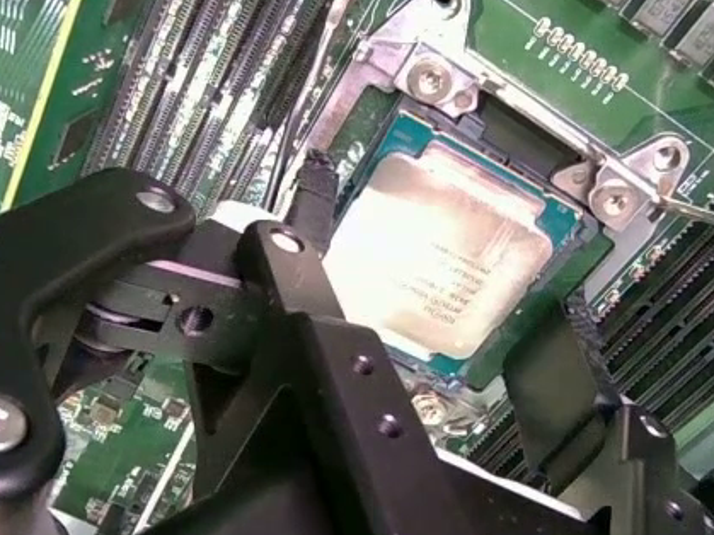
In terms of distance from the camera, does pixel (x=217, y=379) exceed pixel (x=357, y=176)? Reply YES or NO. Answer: NO
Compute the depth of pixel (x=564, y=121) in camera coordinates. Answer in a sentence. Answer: The camera's distance to pixel (x=564, y=121) comes out to 139 millimetres.
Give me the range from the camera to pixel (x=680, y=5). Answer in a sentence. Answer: The distance between the lens and pixel (x=680, y=5) is 121 millimetres.
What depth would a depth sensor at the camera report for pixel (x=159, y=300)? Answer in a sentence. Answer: The camera sees pixel (x=159, y=300) at a depth of 103 millimetres.
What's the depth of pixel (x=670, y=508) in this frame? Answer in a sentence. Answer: Looking through the camera, pixel (x=670, y=508) is about 90 millimetres away.
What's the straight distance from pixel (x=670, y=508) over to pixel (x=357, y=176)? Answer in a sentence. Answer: Between pixel (x=670, y=508) and pixel (x=357, y=176), the distance is 90 millimetres.
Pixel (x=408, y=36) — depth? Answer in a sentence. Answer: Pixel (x=408, y=36) lies at roughly 134 millimetres from the camera.
